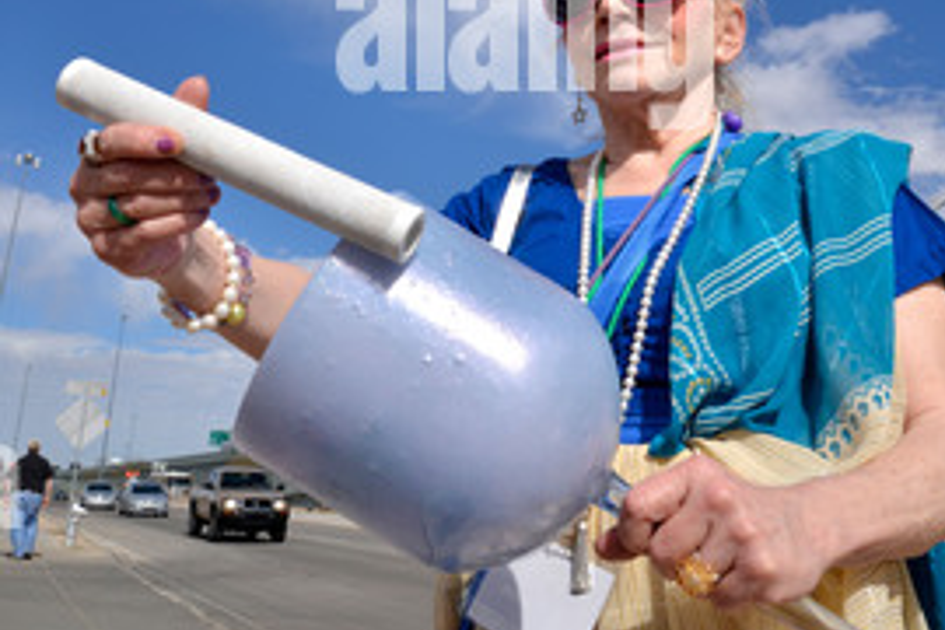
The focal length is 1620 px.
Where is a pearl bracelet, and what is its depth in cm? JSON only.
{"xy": [229, 299], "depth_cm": 104.1}
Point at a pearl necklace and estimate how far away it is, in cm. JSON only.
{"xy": [656, 264], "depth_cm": 116.9}
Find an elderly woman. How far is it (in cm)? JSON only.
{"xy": [712, 414], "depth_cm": 106.2}
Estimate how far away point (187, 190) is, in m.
0.957
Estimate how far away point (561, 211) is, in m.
1.266
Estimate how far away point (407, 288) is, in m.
0.909
